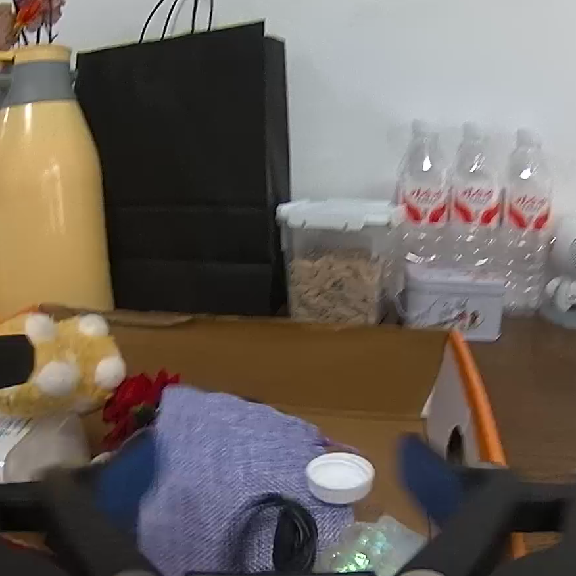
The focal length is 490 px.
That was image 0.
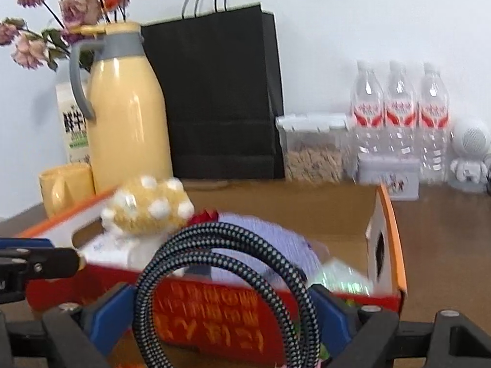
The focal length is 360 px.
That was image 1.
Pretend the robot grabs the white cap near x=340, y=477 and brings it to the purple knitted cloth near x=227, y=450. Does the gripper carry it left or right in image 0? Left
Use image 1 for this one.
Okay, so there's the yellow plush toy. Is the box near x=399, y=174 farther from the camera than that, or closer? Farther
